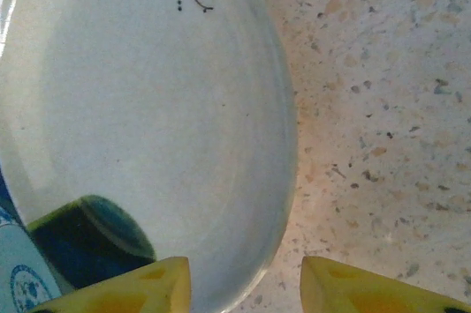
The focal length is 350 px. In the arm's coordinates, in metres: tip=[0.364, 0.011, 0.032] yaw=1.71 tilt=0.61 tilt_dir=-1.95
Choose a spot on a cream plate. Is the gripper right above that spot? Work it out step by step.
Cream plate: at (139, 90)
Going straight down, the gripper lands at: (278, 244)
Offset right in the image ≈ -0.058 m
Offset up in the image ≈ 0.049 m
Image right, in the arm's axes = (cos(yaw), sin(yaw)) = (cos(1.71), sin(1.71)) = (-0.139, 0.990)
Image up, in the arm's axes = (-sin(yaw), cos(yaw)) = (-0.990, -0.139)
Move = offset right × image right + offset up × image up = -0.058 × (-0.139, 0.990) + 0.049 × (-0.990, -0.139) = (-0.040, -0.064) m
New position = tip + move = (0.364, 0.011) + (-0.040, -0.064) = (0.324, -0.053) m
Length of the move = √((-0.040)² + (-0.064)²) = 0.075 m
Lined up (within 0.02 m)? 0.075 ≥ 0.02, so no
